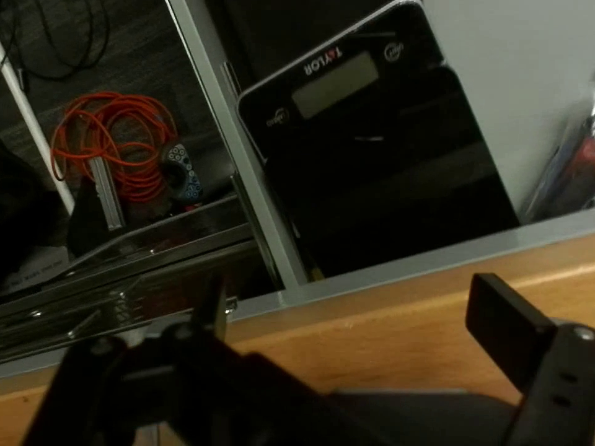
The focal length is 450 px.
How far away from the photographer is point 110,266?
23.56 inches

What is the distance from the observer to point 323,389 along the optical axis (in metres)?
0.278

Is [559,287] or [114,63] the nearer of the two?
[559,287]

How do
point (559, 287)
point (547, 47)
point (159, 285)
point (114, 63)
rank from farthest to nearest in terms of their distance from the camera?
1. point (114, 63)
2. point (159, 285)
3. point (547, 47)
4. point (559, 287)

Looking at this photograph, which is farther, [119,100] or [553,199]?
[119,100]

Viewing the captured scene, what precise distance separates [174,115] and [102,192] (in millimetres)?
295

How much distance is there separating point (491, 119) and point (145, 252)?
436 millimetres

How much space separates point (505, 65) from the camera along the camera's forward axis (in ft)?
1.128

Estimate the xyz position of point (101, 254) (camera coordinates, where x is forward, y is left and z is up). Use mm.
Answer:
(1023, 456, -73)

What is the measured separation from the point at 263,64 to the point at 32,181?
4.210 feet

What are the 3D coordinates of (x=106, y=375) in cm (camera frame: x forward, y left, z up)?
(9.5, 4.1, -3.3)

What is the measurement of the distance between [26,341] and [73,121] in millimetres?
1012

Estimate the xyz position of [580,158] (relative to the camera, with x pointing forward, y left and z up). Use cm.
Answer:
(33.2, -19.5, 4.5)

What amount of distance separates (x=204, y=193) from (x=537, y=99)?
3.249ft

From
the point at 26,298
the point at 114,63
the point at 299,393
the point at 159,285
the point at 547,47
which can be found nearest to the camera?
the point at 299,393

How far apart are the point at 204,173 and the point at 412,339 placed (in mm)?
1034

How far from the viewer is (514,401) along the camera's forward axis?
257 mm

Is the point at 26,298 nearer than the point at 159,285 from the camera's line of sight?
No

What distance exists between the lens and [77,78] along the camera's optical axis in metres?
1.277

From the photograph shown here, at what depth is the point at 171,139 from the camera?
1.239 meters

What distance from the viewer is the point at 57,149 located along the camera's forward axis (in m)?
1.321

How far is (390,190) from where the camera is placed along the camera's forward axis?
1.144ft

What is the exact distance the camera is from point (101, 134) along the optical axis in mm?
1283
